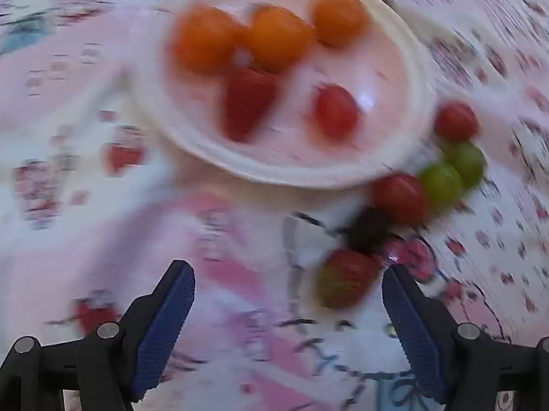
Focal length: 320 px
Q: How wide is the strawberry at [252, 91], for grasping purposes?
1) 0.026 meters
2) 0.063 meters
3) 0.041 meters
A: 1
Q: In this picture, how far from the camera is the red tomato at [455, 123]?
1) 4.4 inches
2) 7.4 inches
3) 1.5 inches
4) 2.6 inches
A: 2
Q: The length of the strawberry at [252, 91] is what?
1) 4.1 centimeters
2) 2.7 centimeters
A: 1
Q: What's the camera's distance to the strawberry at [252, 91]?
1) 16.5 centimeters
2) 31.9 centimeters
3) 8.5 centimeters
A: 1
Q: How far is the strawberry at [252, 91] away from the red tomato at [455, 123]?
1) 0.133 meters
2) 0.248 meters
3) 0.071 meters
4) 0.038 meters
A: 1
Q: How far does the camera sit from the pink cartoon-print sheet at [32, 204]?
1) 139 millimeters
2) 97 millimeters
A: 1
